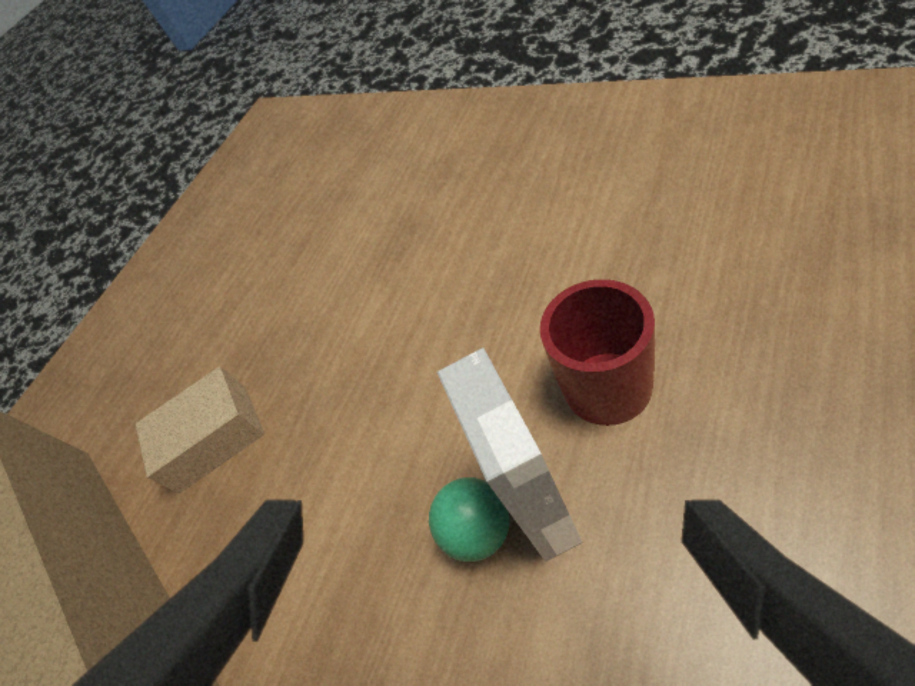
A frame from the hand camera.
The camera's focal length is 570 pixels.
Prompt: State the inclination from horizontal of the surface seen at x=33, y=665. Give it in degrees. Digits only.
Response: 0

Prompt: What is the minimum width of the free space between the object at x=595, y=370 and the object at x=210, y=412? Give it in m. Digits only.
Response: 0.208

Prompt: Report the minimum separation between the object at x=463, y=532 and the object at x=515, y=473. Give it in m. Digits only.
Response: 0.004

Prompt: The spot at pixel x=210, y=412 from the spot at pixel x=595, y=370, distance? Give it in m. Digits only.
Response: 0.259

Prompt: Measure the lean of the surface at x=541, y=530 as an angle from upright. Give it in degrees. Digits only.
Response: 0

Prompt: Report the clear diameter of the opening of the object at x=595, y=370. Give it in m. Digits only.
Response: 0.047

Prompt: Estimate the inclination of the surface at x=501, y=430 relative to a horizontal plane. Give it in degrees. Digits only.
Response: 0

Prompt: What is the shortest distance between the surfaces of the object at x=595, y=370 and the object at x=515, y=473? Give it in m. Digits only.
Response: 0.033

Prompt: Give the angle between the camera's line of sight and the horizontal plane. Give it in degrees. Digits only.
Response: 52

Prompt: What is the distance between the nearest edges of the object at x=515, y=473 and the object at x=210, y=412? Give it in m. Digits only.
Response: 0.177

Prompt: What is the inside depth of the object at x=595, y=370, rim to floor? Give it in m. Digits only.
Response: 0.064

